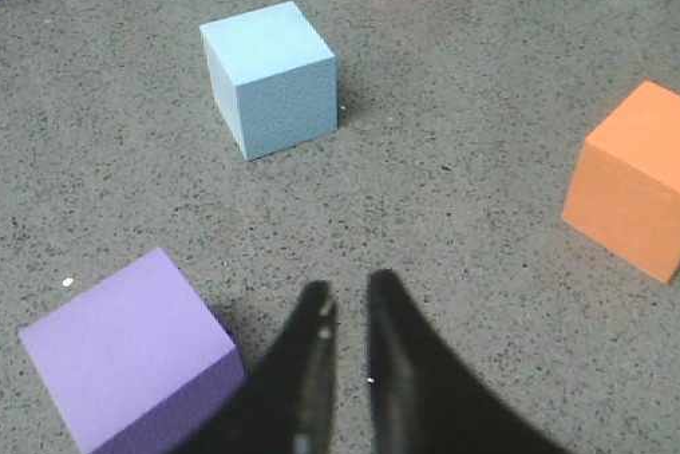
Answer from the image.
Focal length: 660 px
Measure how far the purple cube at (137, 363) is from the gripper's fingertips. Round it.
About 16 centimeters.
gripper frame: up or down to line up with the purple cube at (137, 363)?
Down.
